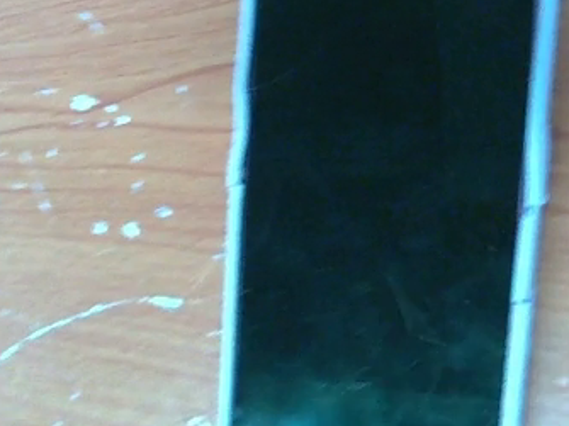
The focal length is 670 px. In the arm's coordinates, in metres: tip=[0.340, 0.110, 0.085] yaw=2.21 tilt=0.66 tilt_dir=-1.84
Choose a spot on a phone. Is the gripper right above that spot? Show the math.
Phone: pixel (383, 209)
Going straight down, the gripper lands at: (427, 293)
Gap right in the image ≈ -0.010 m
Gap up in the image ≈ 0.019 m
Image right, in the arm's axes = (cos(yaw), sin(yaw)) = (cos(2.21), sin(2.21)) = (-0.597, 0.803)
Image up, in the arm's axes = (-sin(yaw), cos(yaw)) = (-0.803, -0.597)
Move = gap right × image right + gap up × image up = -0.010 × (-0.597, 0.803) + 0.019 × (-0.803, -0.597) = (-0.009, -0.019) m
Goal = tip + move = (0.340, 0.110) + (-0.009, -0.019) = (0.331, 0.091) m
Distance to move = √((-0.009)² + (-0.019)²) = 0.021 m
Lined up (within 0.02 m)? 0.021 ≥ 0.02, so no
